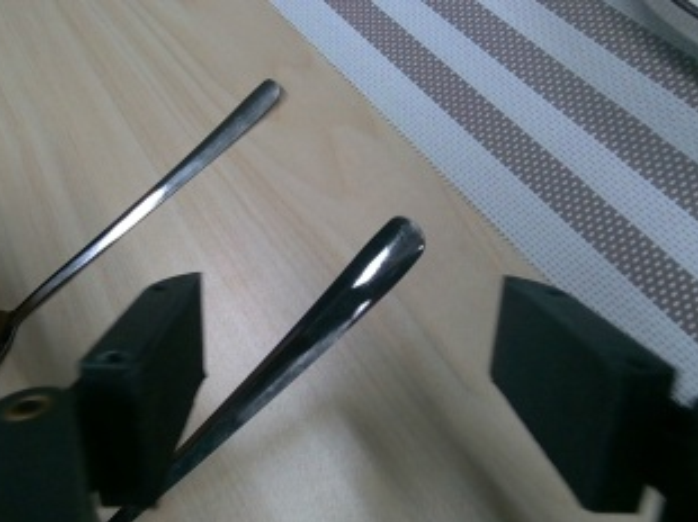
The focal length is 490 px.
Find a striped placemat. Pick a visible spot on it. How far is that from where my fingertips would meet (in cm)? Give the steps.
Where the fingertips would meet: pixel (339, 298), depth ≈ 11.2 cm
Striped placemat: pixel (597, 140), depth ≈ 13.7 cm
Forward = object depth − fingertip depth = 13.7 − 11.2 = 2.5 cm
Right of the fingertips ≈ 7.5 cm
Down from the fingertips ≈ -4.3 cm
Distance = √(forward² + right² + down²) = √(2.5² + 7.5² + (-4.3)²) = 9.0 cm
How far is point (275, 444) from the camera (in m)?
0.144
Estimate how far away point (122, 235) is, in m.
0.185
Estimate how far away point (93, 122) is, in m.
0.207
